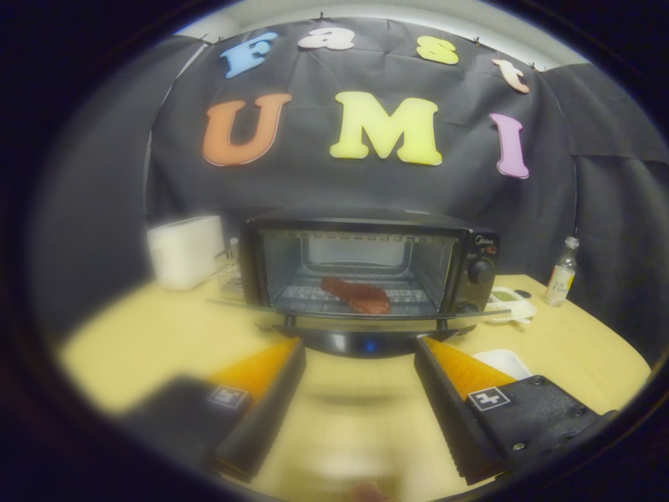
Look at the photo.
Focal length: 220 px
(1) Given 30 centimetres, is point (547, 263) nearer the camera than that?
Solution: No
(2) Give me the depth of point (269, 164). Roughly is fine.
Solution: 62 centimetres
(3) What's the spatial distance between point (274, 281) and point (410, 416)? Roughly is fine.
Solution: 27 centimetres
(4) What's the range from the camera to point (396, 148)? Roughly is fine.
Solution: 60 centimetres
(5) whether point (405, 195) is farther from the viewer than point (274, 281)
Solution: Yes
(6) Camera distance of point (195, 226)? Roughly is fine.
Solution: 46 centimetres
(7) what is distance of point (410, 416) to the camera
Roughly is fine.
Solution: 16 centimetres
